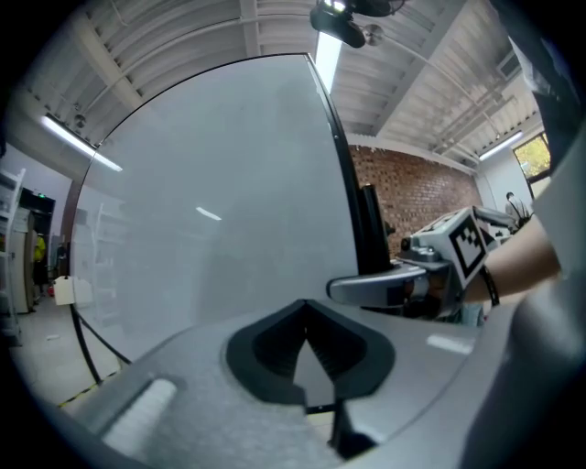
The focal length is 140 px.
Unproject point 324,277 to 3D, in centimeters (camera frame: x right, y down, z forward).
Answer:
(2.9, 4.5, 13.6)

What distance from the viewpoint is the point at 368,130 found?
4.638 ft

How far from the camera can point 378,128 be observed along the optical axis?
1291mm

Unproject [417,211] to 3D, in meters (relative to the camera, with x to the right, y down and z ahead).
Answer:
(1.377, -0.251, 1.258)

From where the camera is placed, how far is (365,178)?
1275 mm

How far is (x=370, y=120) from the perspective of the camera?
1.27 meters

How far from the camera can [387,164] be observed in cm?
132.6

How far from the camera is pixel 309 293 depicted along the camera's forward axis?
0.441ft

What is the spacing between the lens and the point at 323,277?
0.448 feet

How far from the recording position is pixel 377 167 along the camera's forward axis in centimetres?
130.8

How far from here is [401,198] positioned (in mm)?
1269
